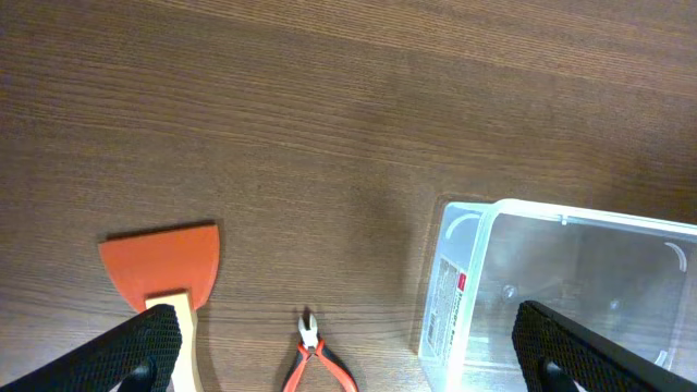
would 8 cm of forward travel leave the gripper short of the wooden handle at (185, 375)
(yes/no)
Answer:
Yes
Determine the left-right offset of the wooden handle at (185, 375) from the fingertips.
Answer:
Left 14.2 cm
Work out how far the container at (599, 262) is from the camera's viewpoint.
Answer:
36.5 cm
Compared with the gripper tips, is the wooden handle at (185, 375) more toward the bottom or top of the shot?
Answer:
Bottom
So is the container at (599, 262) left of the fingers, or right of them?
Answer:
Right
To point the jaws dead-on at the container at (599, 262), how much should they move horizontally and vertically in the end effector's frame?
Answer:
Right 26.1 cm, then down 15.1 cm
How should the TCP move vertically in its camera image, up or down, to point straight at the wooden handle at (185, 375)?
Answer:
Down
